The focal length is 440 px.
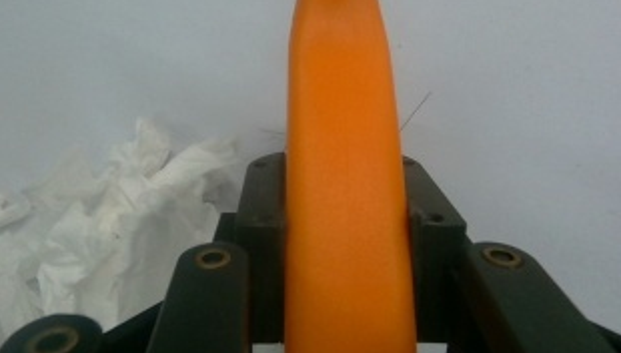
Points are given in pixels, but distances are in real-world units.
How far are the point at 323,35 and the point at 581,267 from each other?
0.126m

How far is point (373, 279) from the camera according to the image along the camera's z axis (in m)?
0.076

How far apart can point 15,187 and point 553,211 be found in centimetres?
21.2

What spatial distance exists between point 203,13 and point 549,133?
0.569 feet

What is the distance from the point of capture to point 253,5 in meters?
0.225

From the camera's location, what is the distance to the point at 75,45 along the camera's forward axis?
211 millimetres

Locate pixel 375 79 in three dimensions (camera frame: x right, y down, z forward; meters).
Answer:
(0.014, -0.021, 0.095)

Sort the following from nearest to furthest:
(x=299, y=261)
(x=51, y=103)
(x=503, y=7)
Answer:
(x=299, y=261)
(x=51, y=103)
(x=503, y=7)

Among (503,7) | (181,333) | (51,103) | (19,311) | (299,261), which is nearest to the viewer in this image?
(181,333)

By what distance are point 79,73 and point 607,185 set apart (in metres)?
0.234

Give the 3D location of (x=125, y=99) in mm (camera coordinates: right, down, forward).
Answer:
(-85, -35, 194)

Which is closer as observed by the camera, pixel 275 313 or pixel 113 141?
pixel 275 313

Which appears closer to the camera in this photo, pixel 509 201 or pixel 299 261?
pixel 299 261

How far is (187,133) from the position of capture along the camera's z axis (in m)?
0.186

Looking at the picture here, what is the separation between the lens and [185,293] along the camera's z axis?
6.2 cm

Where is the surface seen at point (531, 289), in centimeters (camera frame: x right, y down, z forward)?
(3.2, 1.6, 6.4)

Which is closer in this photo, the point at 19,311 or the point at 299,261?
the point at 299,261

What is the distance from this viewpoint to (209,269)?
0.223ft

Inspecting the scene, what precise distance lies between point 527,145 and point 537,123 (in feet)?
0.042

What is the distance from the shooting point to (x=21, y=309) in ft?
0.470

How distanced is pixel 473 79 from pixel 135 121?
0.153 m

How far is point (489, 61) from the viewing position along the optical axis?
0.204 m

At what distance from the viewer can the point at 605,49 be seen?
20.7cm
